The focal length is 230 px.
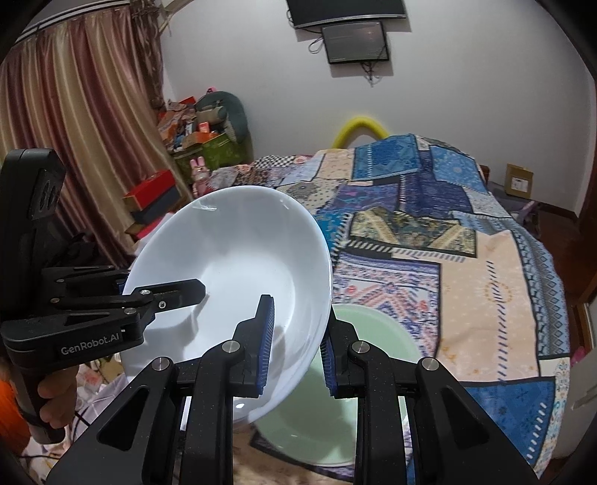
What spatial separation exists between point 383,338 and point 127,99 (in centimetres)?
211.3

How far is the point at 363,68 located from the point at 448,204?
1219mm

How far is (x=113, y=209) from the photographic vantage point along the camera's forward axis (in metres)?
1.27

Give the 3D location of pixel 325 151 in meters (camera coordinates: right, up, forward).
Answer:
(0.147, 0.423, 0.946)

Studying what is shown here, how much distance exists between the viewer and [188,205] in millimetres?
157

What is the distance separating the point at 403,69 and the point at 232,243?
5.172 feet

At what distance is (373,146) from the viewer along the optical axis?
0.79m

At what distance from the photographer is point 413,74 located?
99.3 cm

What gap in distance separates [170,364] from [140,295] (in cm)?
6.7

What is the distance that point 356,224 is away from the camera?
408 millimetres

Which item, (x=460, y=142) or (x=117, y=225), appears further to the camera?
(x=117, y=225)

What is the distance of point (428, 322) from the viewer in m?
0.25

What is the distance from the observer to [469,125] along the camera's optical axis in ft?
3.37

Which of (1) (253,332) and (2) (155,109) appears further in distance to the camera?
(2) (155,109)

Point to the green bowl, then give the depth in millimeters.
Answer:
(373, 335), 246 millimeters

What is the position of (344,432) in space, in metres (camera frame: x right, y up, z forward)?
(0.052, -0.186, 0.173)

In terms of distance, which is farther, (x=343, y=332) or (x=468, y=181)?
(x=468, y=181)

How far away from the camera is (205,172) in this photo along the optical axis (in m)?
1.07
